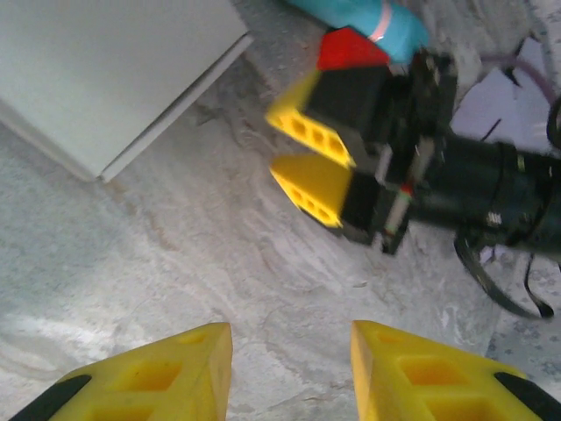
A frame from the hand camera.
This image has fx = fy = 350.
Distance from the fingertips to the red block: 25.1 centimeters.
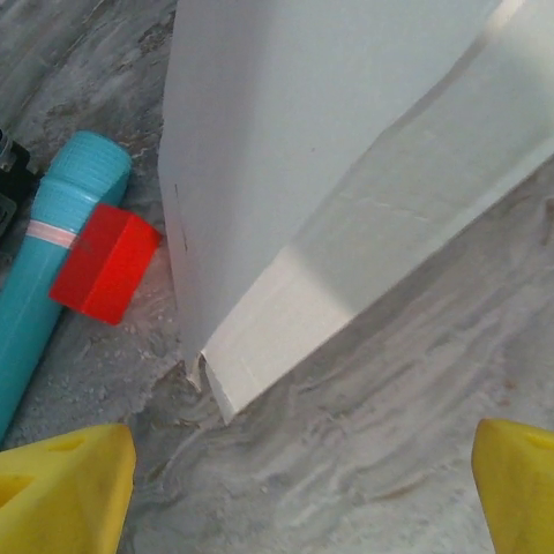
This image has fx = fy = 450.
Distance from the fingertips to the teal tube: 22.3 centimeters.
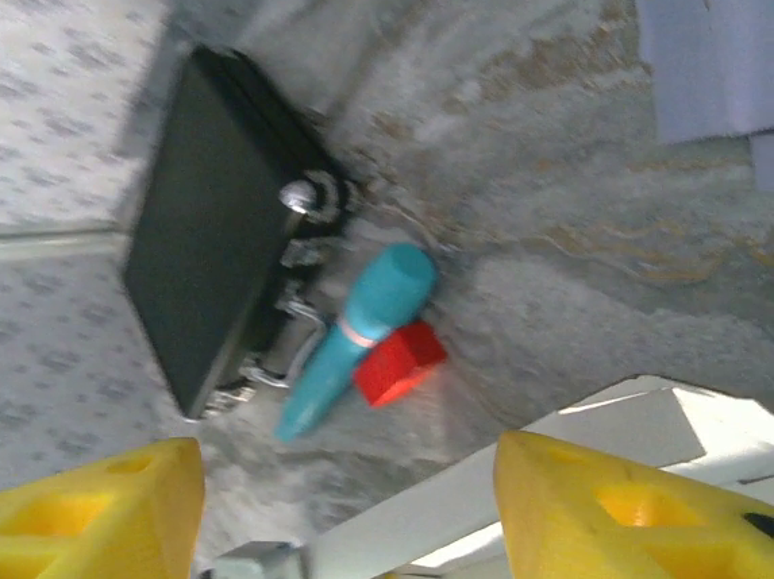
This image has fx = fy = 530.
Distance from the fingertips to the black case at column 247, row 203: 31.2 centimeters.
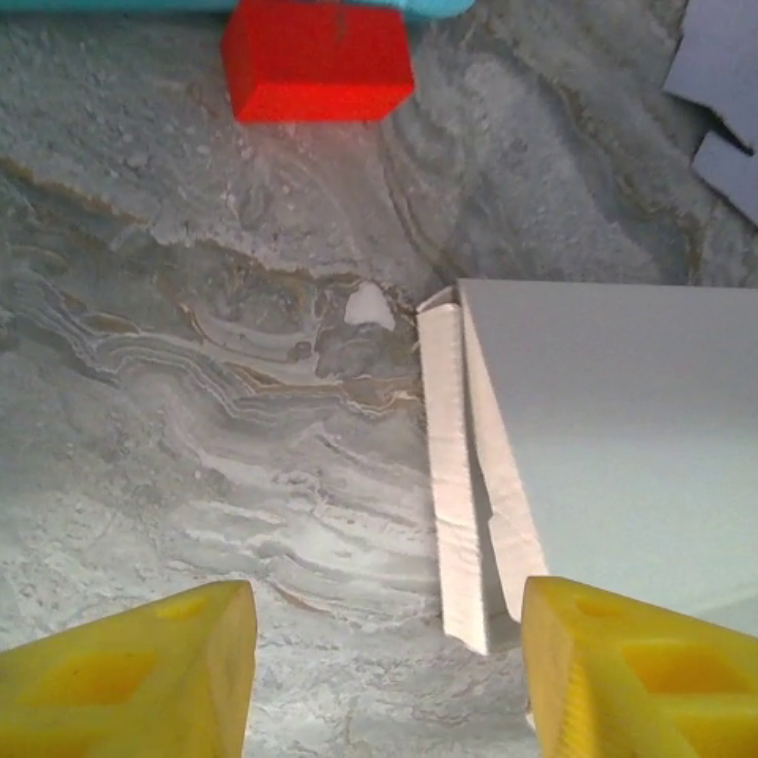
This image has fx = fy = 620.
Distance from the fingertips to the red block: 17.9 centimeters.
